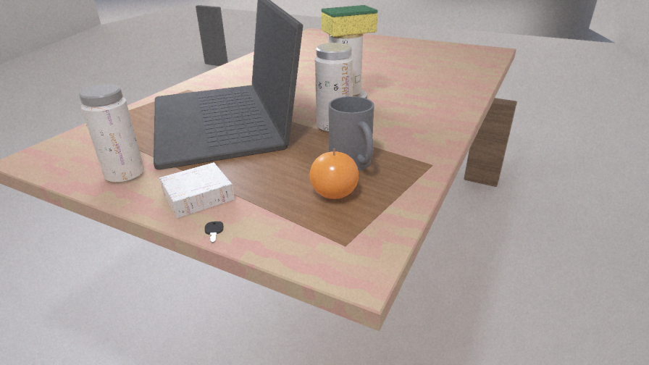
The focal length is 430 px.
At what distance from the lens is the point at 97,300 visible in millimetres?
1452

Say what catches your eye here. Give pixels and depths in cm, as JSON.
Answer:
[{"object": "sponge", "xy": [349, 20], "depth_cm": 79.5}, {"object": "jar", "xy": [111, 132], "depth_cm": 62.4}, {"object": "key", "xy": [214, 229], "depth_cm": 56.3}, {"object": "mug", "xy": [352, 128], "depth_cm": 64.9}]

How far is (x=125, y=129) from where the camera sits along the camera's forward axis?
2.090 feet

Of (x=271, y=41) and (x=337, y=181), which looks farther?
(x=271, y=41)

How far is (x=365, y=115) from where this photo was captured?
2.115 feet

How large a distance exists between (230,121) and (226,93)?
15.7 centimetres

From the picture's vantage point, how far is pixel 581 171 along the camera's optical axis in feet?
6.959

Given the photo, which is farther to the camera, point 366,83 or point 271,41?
point 366,83

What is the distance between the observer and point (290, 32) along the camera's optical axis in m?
0.692

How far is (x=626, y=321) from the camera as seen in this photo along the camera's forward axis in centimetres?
134.3

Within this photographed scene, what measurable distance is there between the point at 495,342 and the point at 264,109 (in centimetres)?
97.3

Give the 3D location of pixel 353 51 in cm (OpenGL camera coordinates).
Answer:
(5.4, 25.0, -82.3)

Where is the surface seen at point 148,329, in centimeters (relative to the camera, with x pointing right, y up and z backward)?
(-54.7, -45.7, -134.7)

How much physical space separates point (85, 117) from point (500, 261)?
143.0cm

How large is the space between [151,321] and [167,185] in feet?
3.080

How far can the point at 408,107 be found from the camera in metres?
0.915

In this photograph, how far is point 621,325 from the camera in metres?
1.332

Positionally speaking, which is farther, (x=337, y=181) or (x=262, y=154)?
(x=262, y=154)
